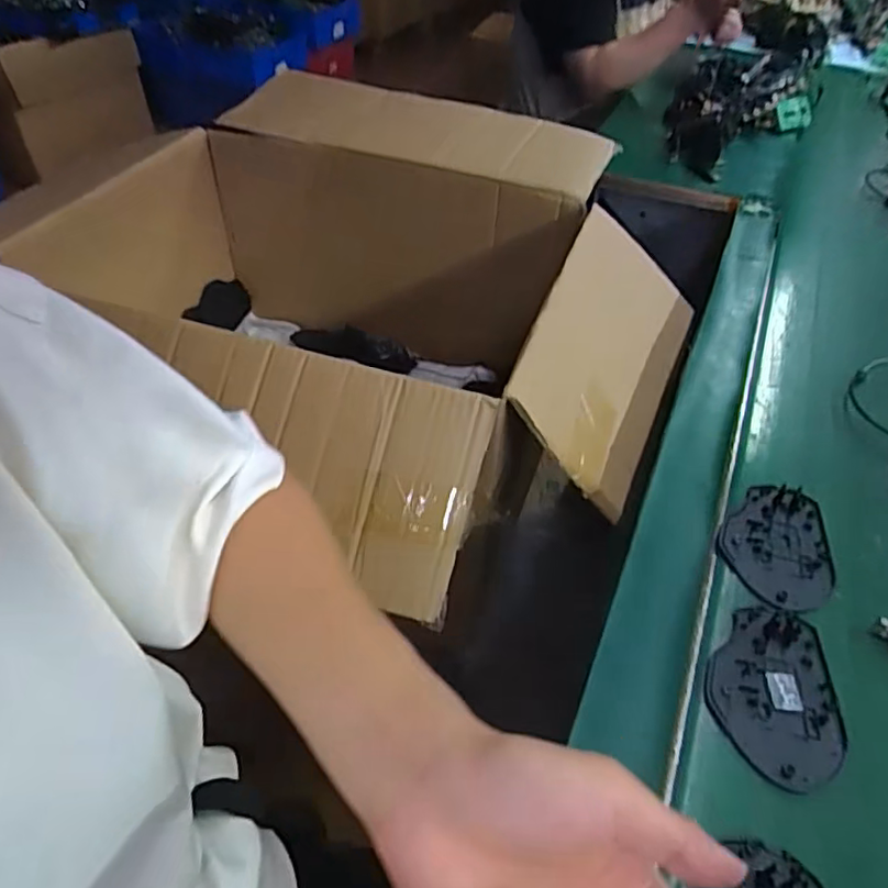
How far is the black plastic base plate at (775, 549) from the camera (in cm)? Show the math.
Opposite edges: (779, 485), (779, 609)
Actual span ≈ 9.0 cm
Apparent span = 609 − 485 = 124 px
Focal length ≈ 650 px
Depth = focal length × actual span / apparent span = 650 × 9.0 / 124 = 47.2 cm
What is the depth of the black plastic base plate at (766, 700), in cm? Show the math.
Opposite edges: (743, 608), (800, 793)
Actual span ≈ 11.6 cm
Apparent span = √((800 − 743)² + (793 − 608)²) = 194 px
Depth = focal length × actual span / apparent span = 650 × 11.6 / 194 = 38.9 cm
